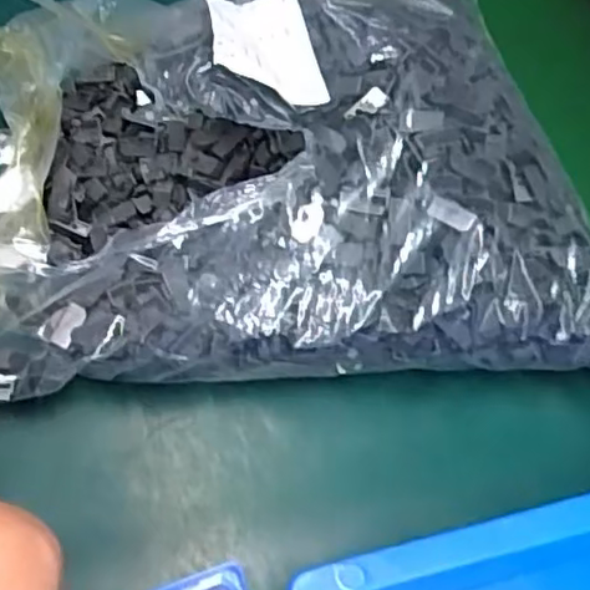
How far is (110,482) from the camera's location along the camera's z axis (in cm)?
35.2

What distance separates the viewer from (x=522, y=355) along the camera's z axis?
14.45 inches

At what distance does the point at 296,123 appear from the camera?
32.6 cm

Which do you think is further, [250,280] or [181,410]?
[181,410]

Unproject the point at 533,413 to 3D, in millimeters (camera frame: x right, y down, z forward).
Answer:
(113, 55, 387)

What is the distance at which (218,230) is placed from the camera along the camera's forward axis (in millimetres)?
333

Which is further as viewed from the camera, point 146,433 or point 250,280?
point 146,433

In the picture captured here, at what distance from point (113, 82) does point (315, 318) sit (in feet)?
0.63

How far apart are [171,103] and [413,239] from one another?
0.403ft

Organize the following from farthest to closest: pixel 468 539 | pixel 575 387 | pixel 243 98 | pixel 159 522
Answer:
pixel 575 387 > pixel 159 522 > pixel 243 98 > pixel 468 539

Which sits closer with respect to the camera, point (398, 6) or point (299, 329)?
point (299, 329)

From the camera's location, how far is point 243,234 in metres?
0.33

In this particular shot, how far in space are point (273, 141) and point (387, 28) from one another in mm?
82

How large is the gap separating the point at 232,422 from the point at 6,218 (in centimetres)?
15.6

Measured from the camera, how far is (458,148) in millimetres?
354

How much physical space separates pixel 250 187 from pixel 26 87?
0.422ft

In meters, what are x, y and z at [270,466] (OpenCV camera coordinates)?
(-0.013, 0.079, 0.368)

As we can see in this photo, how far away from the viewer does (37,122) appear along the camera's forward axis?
1.188 ft

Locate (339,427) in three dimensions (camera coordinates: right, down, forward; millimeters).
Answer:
(20, 62, 381)

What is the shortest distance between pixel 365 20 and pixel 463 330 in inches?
6.32

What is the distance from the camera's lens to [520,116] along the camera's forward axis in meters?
0.38

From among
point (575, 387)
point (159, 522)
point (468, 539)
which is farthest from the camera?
point (575, 387)

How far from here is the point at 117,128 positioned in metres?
0.40
